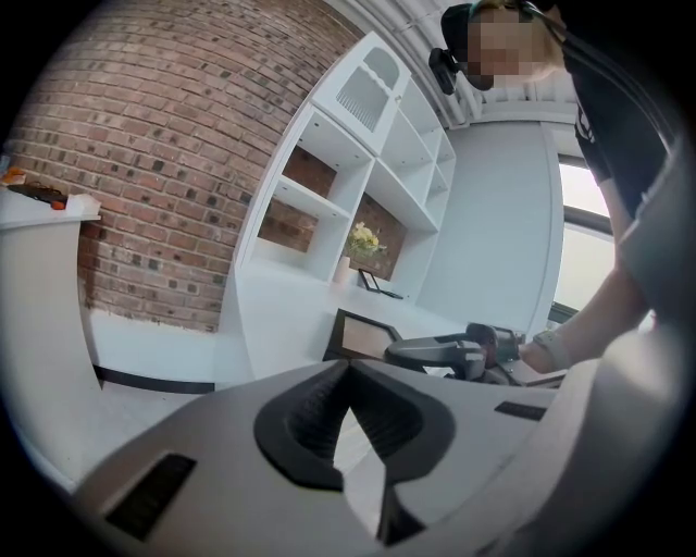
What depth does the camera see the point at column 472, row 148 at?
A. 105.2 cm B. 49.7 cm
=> A
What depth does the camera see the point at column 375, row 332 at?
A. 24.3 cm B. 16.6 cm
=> A
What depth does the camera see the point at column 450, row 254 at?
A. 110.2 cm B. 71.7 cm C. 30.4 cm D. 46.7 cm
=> A
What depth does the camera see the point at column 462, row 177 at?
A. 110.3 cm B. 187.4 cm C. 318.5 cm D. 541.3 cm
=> A
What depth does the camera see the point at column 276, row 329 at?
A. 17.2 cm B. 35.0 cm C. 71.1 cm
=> A
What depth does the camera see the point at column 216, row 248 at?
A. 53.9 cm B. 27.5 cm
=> A
